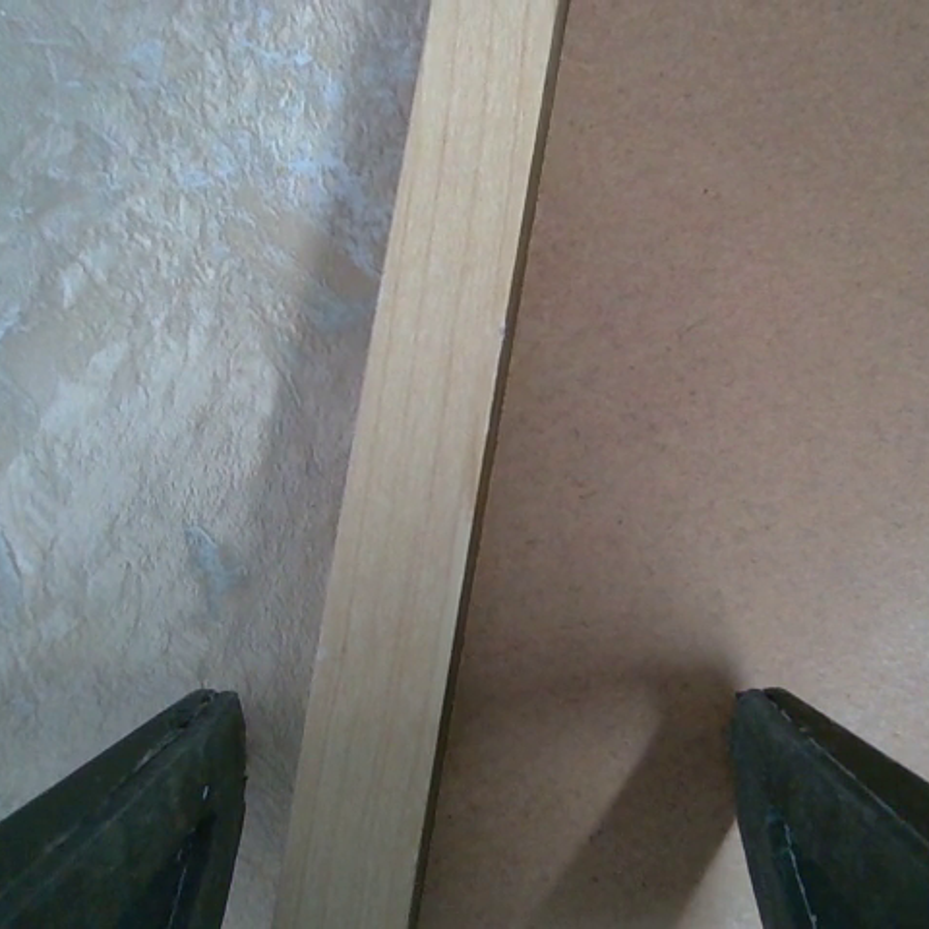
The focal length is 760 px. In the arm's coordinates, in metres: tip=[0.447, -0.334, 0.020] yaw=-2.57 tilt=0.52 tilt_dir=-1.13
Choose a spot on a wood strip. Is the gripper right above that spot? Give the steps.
Wood strip: pixel (326, 881)
Going straight down, the gripper lands at: (485, 727)
Offset right in the image ≈ -0.018 m
Offset up in the image ≈ -0.012 m
Image right, in the arm's axes = (cos(yaw), sin(yaw)) = (cos(-2.57), sin(-2.57)) = (-0.841, -0.541)
Image up, in the arm's axes = (-sin(yaw), cos(yaw)) = (0.541, -0.841)
Move = offset right × image right + offset up × image up = -0.018 × (-0.841, -0.541) + (-0.012) × (0.541, -0.841) = (0.009, 0.020) m
Goal = tip + move = (0.447, -0.334) + (0.009, 0.020) = (0.456, -0.314) m
Length of the move = √(0.009² + 0.020²) = 0.022 m
Lined up (within 0.02 m)? 0.022 ≥ 0.02, so no
